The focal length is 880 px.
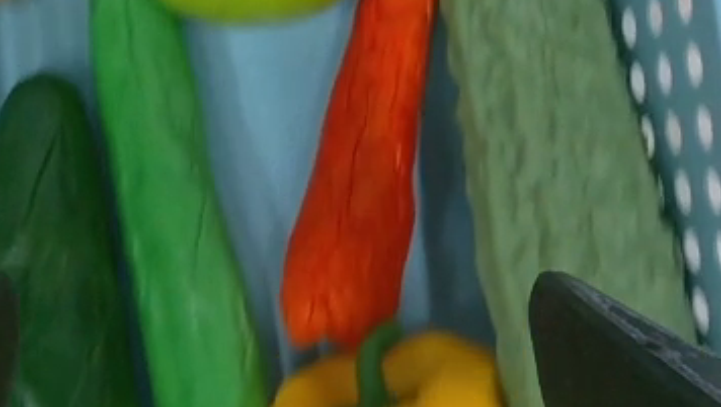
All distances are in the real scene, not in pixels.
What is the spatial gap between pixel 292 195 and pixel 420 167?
0.040m

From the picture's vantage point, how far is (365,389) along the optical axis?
0.746 ft

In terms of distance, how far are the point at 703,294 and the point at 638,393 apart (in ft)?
0.389

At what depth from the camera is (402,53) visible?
247 millimetres

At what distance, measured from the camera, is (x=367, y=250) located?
0.241 m

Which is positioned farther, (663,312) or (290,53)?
(290,53)

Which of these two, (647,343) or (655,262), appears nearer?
(647,343)

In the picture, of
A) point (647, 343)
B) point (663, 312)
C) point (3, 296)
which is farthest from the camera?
point (663, 312)

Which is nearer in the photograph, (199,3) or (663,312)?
(663,312)

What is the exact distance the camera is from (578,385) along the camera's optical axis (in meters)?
0.129

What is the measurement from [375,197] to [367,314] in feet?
0.106

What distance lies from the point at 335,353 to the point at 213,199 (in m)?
0.056

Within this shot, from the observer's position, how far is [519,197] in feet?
0.728

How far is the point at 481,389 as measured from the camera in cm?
22.0

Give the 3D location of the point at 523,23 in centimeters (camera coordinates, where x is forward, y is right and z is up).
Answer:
(22.9, 4.2, 4.7)

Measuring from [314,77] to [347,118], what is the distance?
31mm

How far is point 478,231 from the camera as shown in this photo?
23.1 centimetres

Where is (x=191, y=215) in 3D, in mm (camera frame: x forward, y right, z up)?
(245, -48, -3)

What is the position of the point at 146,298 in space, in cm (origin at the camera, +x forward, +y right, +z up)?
(24.4, -6.0, -2.7)

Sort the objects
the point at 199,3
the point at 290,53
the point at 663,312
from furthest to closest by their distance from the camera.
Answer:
the point at 290,53, the point at 199,3, the point at 663,312

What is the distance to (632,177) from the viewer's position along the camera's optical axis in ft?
0.721

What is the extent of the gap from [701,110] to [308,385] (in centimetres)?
12.0

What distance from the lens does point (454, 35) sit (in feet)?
0.789
